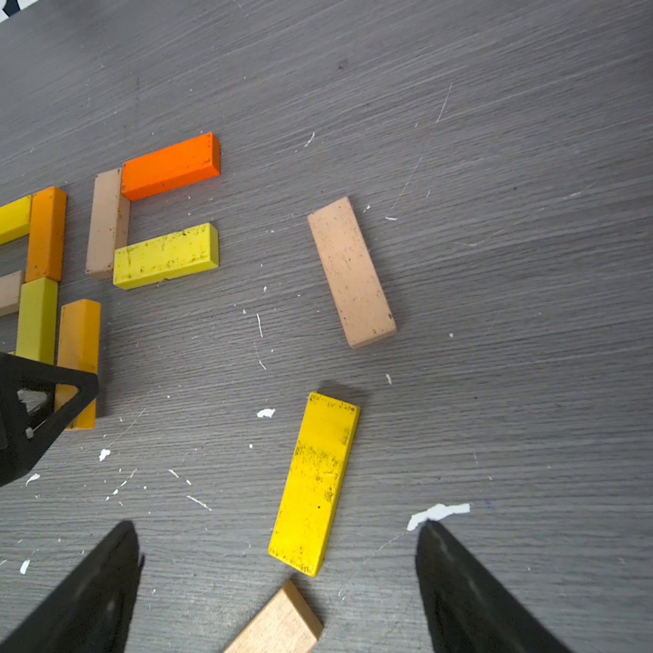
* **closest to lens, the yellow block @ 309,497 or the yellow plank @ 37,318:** the yellow block
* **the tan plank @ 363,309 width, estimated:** 29 mm
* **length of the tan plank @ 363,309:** 90 mm
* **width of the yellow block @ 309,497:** 31 mm
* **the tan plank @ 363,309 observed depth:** 220 mm
